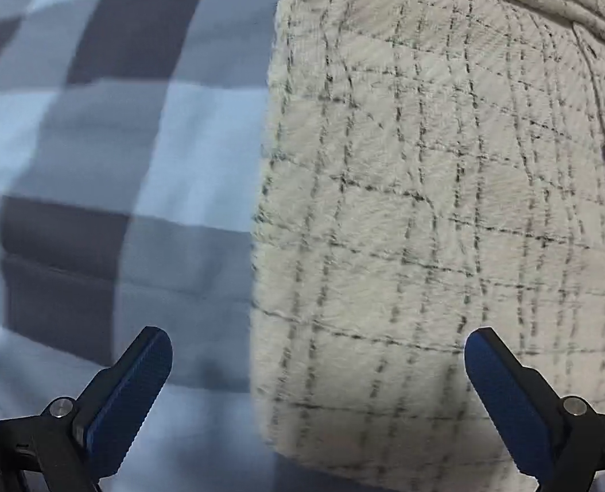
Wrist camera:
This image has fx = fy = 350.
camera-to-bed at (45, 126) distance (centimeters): 15.7
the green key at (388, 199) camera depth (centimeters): not in frame
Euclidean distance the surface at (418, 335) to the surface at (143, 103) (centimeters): 18.1
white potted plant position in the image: not found
